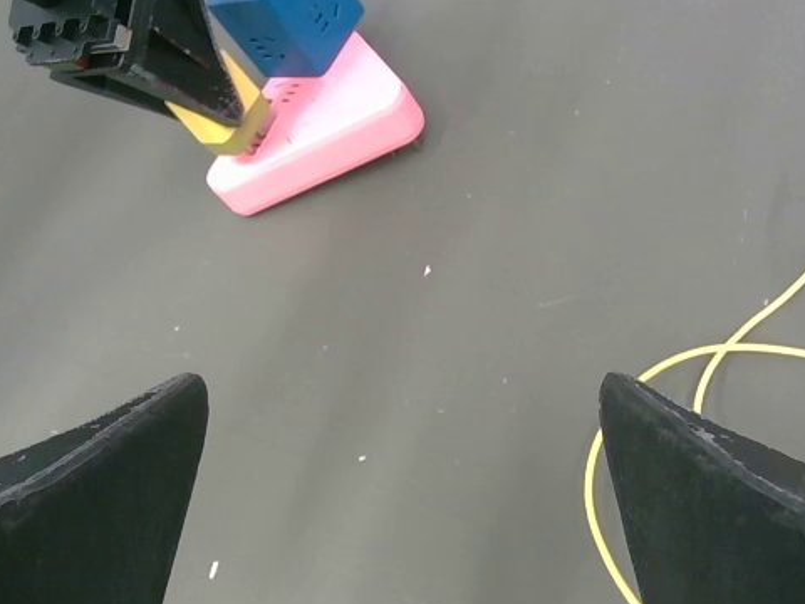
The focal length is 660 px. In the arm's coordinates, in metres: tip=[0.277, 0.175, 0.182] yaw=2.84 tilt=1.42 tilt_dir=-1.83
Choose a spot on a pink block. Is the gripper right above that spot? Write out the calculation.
Pink block: at (339, 119)
Spot straight below the gripper: (513, 532)
Gap right in the image ≈ -0.074 m
Gap up in the image ≈ 0.221 m
Image right, in the arm's axes = (cos(yaw), sin(yaw)) = (cos(2.84), sin(2.84)) = (-0.955, 0.297)
Image up, in the arm's axes = (-sin(yaw), cos(yaw)) = (-0.297, -0.955)
Move = gap right × image right + gap up × image up = -0.074 × (-0.955, 0.297) + 0.221 × (-0.297, -0.955) = (0.005, -0.233) m
Goal = tip + move = (0.277, 0.175) + (0.005, -0.233) = (0.282, -0.058) m
Distance to move = √(0.005² + (-0.233)²) = 0.233 m
Lined up (within 0.02 m)? 0.233 ≥ 0.02, so no
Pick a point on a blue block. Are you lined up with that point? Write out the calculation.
Blue block: at (287, 5)
Spot straight below the gripper: (513, 532)
Gap right in the image ≈ -0.092 m
Gap up in the image ≈ 0.273 m
Image right, in the arm's axes = (cos(yaw), sin(yaw)) = (cos(2.84), sin(2.84)) = (-0.955, 0.297)
Image up, in the arm's axes = (-sin(yaw), cos(yaw)) = (-0.297, -0.955)
Move = gap right × image right + gap up × image up = -0.092 × (-0.955, 0.297) + 0.273 × (-0.297, -0.955) = (0.007, -0.288) m
Goal = tip + move = (0.277, 0.175) + (0.007, -0.288) = (0.284, -0.113) m
Distance to move = √(0.007² + (-0.288)²) = 0.288 m
Lined up (within 0.02 m)? 0.288 ≥ 0.02, so no
